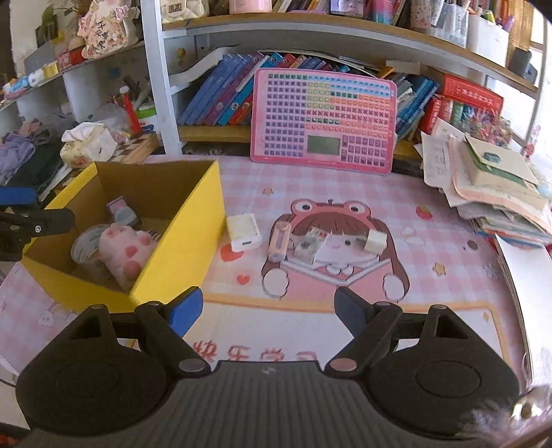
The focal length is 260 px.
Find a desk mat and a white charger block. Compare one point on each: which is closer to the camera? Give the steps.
Desk mat: at (449, 276), depth: about 32.0 cm
White charger block: at (243, 232), depth: about 36.5 cm
Comparison: 32.0 < 36.5
Answer: desk mat
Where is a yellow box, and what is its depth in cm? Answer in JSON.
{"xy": [179, 255], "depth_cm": 25.5}
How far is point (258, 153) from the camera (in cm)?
55.2
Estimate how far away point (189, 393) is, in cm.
4.5
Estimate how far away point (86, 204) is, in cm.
35.8
